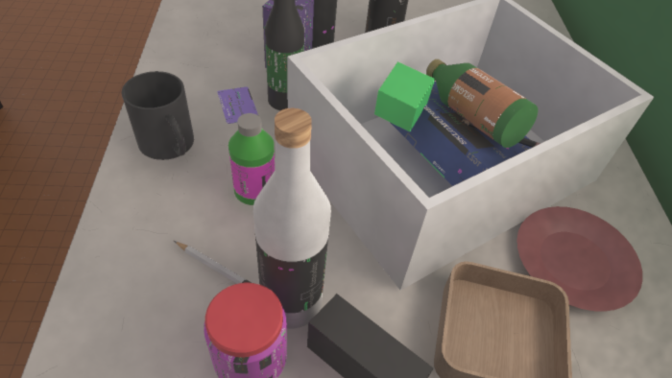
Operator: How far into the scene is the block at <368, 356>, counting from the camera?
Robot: 535 millimetres
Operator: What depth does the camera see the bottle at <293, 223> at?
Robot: 471 millimetres
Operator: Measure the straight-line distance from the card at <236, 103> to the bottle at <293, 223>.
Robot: 465 millimetres
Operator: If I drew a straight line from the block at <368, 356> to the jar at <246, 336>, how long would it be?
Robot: 131 millimetres
